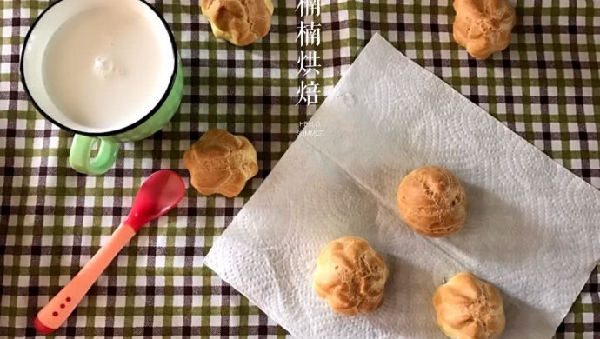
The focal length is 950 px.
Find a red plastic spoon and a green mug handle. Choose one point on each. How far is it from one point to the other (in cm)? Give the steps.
Red plastic spoon: at (139, 216), depth: about 61.7 cm
Green mug handle: at (85, 155), depth: about 56.8 cm
Offset in the image plane: about 4.5 cm
Depth offset = 61.7 - 56.8 = 4.9 cm
Distance = sqrt(offset in the image plane^2 + depth offset^2) = sqrt(4.5^2 + 4.9^2) = 6.7 cm
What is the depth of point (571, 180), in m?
0.63
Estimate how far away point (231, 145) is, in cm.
61.6
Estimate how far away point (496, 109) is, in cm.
64.1
